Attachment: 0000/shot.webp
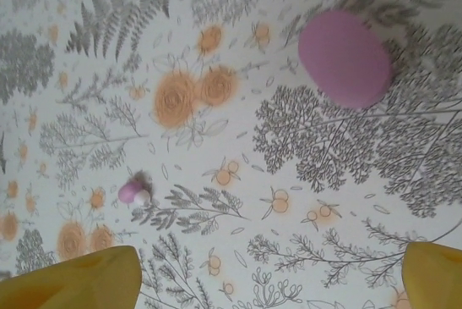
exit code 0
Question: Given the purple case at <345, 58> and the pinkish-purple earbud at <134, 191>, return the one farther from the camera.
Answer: The pinkish-purple earbud.

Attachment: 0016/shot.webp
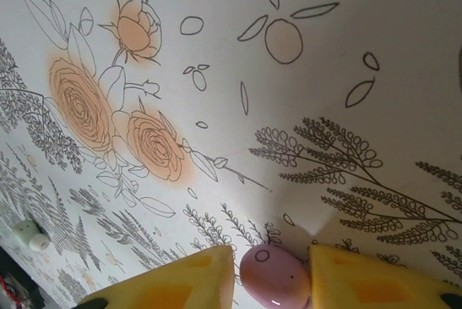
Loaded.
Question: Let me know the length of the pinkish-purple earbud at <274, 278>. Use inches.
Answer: ~0.9 inches.

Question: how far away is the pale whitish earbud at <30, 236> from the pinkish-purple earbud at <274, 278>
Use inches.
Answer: ~9.2 inches.

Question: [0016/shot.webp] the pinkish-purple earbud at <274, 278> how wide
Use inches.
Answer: ~0.6 inches.

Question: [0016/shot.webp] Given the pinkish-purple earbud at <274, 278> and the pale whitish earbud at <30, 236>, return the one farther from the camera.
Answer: The pale whitish earbud.

